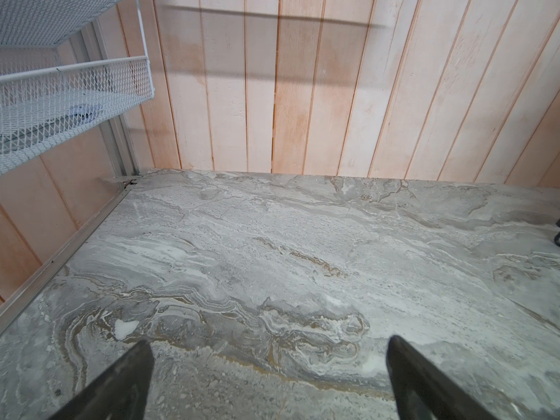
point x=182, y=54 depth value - 39 cm
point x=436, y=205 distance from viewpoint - 41 cm
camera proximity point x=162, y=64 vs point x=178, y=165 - Point x=162, y=64
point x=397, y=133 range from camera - 46 cm
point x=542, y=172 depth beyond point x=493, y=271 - 21 cm
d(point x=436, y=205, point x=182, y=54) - 48 cm
